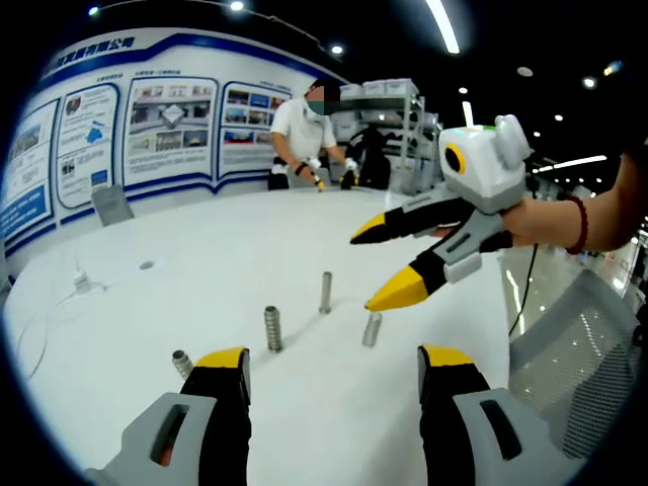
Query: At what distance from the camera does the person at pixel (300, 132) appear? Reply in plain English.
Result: The camera is 136.0 cm from the person at pixel (300, 132).
